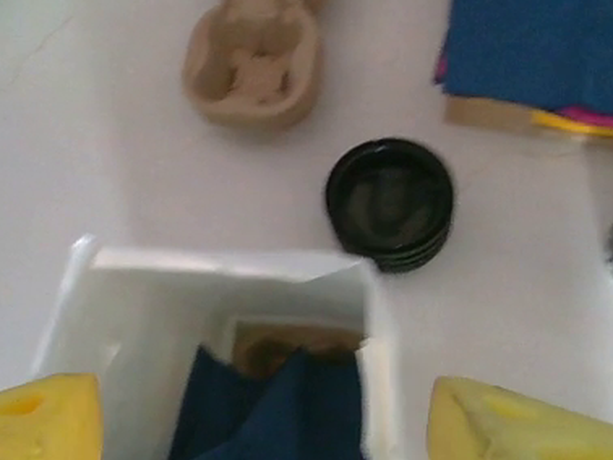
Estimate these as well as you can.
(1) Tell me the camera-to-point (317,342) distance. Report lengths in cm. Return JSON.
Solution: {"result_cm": 44.7}
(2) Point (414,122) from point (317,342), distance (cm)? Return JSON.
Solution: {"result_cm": 20.0}
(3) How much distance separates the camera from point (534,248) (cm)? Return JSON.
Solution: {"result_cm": 48.4}
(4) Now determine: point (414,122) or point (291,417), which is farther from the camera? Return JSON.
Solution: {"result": "point (414,122)"}
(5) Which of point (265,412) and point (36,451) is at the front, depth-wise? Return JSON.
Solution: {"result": "point (36,451)"}
